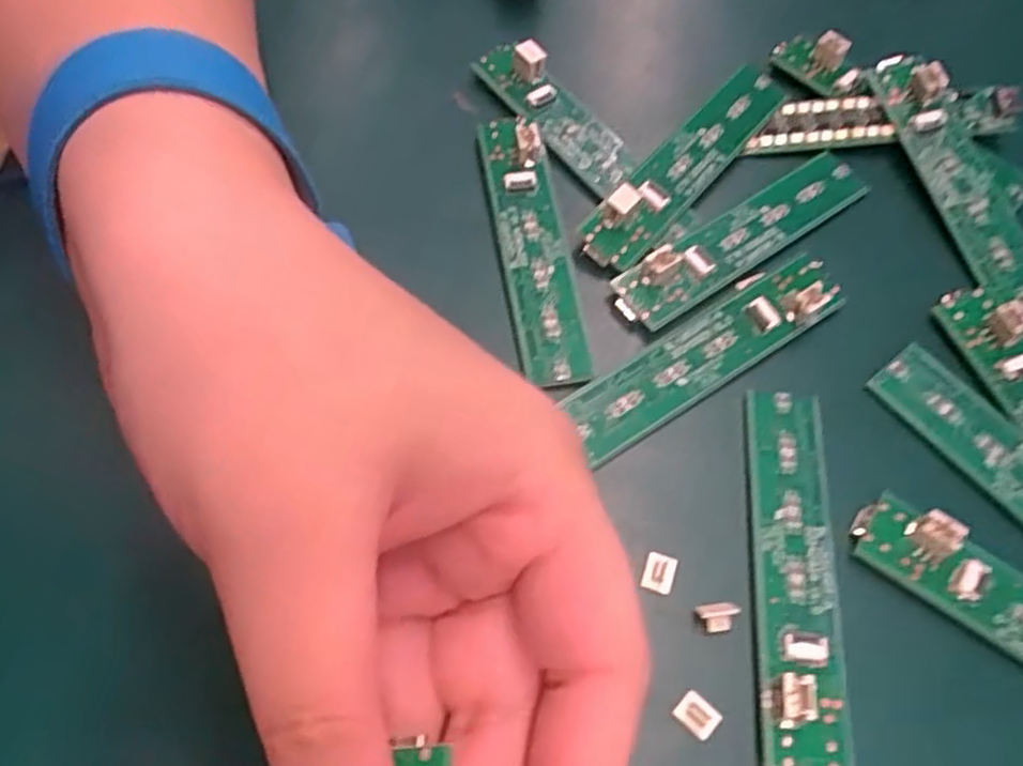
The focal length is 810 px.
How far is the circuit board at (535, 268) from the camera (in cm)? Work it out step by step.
Endpoints: (504, 118), (559, 387)
Real size ≈ 7.0 cm
Apparent size = √((559 - 504)² + (387 - 118)²) = 275 px
Depth = focal length × real size / apparent size = 810 × 7.0 / 275 = 20.6 cm
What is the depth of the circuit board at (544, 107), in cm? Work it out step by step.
Endpoints: (494, 47), (624, 179)
Real size ≈ 5.2 cm
Apparent size = √((624 - 494)² + (179 - 47)²) = 185 px
Depth = focal length × real size / apparent size = 810 × 5.2 / 185 = 22.8 cm
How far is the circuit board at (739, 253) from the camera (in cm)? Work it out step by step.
Endpoints: (619, 313), (848, 165)
Real size ≈ 7.1 cm
Apparent size = √((848 - 619)² + (313 - 165)²) = 273 px
Depth = focal length × real size / apparent size = 810 × 7.1 / 273 = 21.1 cm
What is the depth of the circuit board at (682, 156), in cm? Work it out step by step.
Endpoints: (591, 259), (772, 79)
Real size ≈ 6.9 cm
Apparent size = √((772 - 591)² + (259 - 79)²) = 255 px
Depth = focal length × real size / apparent size = 810 × 6.9 / 255 = 21.9 cm
